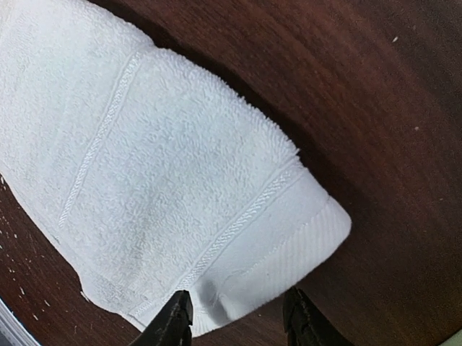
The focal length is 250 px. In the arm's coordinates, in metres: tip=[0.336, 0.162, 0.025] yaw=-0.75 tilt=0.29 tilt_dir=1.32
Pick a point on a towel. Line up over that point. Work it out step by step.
Towel: pixel (164, 187)
Spot straight below the gripper: (239, 298)
Offset right in the image ≈ -0.030 m
Offset up in the image ≈ 0.047 m
Image right, in the arm's axes = (cos(yaw), sin(yaw)) = (cos(-0.75), sin(-0.75)) = (0.732, -0.682)
Image up, in the arm's axes = (-sin(yaw), cos(yaw)) = (0.682, 0.732)
Move = offset right · image right + offset up · image up = -0.030 · (0.732, -0.682) + 0.047 · (0.682, 0.732) = (0.010, 0.055) m
Target = tip + move = (0.336, 0.162) + (0.010, 0.055) = (0.346, 0.217) m
Length of the move = √(0.010² + 0.055²) = 0.056 m
Lined up before the move (within 0.02 m)? 0.056 ≥ 0.02, so no
